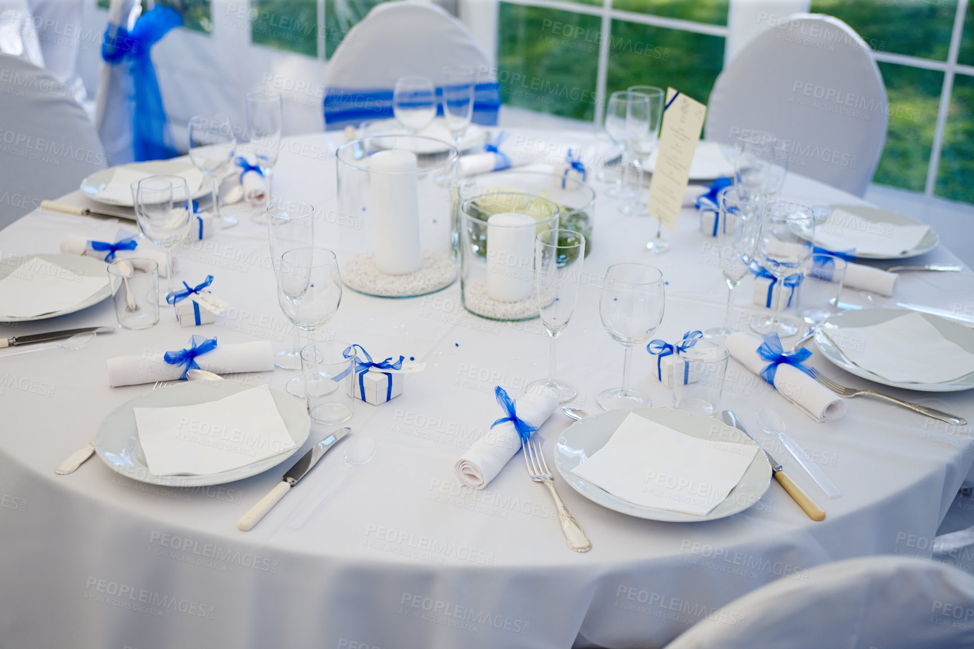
1. Could you estimate how far the white dinner plate at pixel (188, 393) is from the camera?
1) 1.5 m
2) 0.7 m
1)
2. Could you estimate how far the glass cylinder vase at pixel (396, 213) is from the camera?
1) 1.8 m
2) 1.2 m
1)
3. Could you estimate how far the wine glass at pixel (279, 242) is from the camera?
1) 1.6 m
2) 1.0 m
1)
4. Could you estimate how far the blank white napkin on plate at pixel (665, 467) is from the camera?
1) 4.6 m
2) 2.5 m
3) 1.4 m
4) 8.4 m
3)
5. Could you estimate how far the point at (512, 357) is from the camera?
1) 0.3 m
2) 0.5 m
3) 0.9 m
4) 1.6 m
4)
6. Could you estimate how far the rolled white napkin at pixel (207, 360) is from the camera?
1) 0.4 m
2) 1.6 m
3) 0.8 m
2)
